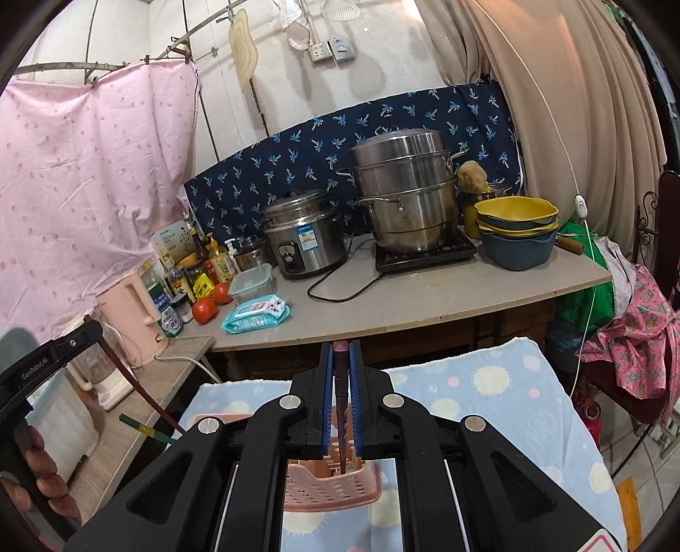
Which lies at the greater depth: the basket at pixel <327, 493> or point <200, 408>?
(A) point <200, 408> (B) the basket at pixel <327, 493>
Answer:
A
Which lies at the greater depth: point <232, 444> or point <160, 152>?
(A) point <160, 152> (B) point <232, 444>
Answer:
A
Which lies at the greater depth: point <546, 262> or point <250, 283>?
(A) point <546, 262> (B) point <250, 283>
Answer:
B
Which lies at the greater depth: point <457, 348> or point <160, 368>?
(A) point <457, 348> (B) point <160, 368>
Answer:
A
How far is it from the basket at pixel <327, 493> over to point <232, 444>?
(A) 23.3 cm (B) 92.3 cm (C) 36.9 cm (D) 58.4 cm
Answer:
A
